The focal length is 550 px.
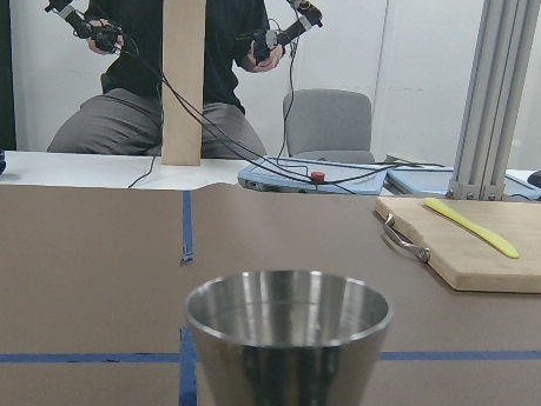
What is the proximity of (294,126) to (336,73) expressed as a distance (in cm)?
58.7

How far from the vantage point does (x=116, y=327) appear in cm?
37.6

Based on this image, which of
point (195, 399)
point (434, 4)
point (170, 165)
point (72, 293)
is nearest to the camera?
point (195, 399)

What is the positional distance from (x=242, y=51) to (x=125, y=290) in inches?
52.36

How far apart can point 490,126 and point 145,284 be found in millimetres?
509

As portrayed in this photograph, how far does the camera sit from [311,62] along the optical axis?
8.552 feet

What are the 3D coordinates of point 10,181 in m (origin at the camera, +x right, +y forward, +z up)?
(-0.521, 1.075, 0.043)

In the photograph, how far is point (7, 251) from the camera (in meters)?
0.491

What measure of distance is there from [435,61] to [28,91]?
6.217 feet

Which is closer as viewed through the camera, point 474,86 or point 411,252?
point 411,252

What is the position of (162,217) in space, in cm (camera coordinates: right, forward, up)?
(-12.3, 61.5, -1.6)

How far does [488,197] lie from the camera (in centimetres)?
75.6

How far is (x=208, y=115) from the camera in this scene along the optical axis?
1.599m

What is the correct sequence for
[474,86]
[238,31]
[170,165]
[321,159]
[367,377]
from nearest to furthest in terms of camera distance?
1. [367,377]
2. [474,86]
3. [170,165]
4. [238,31]
5. [321,159]

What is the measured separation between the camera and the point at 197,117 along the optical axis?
1.298m

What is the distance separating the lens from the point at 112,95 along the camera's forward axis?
1.590 m

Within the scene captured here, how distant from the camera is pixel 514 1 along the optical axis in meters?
0.688

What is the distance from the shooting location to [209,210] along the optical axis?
65.1 cm

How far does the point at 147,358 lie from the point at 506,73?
1.925 feet

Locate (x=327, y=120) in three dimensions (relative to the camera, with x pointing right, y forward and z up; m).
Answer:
(0.229, 2.253, 0.336)

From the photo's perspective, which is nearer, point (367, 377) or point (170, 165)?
point (367, 377)

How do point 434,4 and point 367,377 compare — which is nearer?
point 367,377

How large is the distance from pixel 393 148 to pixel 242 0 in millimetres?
1413
